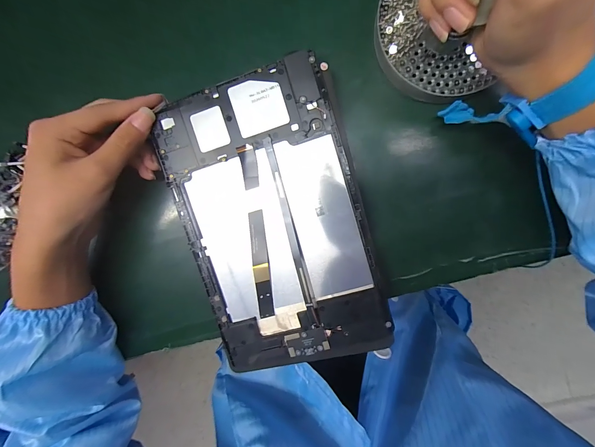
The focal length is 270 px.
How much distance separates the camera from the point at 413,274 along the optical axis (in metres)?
0.246

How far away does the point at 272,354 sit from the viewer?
9.64 inches

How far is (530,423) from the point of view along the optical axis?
197mm

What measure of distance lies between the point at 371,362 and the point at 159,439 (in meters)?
1.364

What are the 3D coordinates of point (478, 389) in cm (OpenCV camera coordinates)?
(15.3, 14.0, 23.0)

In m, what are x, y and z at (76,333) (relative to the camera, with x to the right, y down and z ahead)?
(-0.195, 0.097, 0.241)

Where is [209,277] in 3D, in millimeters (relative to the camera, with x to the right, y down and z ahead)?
(-78, 48, 242)

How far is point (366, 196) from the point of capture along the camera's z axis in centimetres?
23.6

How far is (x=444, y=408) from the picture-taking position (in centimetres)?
22.2

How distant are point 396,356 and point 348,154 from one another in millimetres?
225

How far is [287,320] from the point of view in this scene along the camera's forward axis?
24.1 cm

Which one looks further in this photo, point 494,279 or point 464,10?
point 494,279

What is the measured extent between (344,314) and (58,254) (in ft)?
0.763

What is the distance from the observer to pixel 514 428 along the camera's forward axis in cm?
19.6

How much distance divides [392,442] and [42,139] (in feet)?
1.156

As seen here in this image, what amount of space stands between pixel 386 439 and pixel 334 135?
249 mm

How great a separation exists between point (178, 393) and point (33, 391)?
123.0 centimetres

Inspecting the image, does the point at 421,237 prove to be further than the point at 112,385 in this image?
No

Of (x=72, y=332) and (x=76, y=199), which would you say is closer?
(x=76, y=199)

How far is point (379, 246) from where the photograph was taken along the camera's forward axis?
0.238m

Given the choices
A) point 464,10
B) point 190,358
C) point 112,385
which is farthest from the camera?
point 190,358

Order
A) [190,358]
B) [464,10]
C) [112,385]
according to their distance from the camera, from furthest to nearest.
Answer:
[190,358]
[112,385]
[464,10]

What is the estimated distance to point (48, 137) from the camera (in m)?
0.196
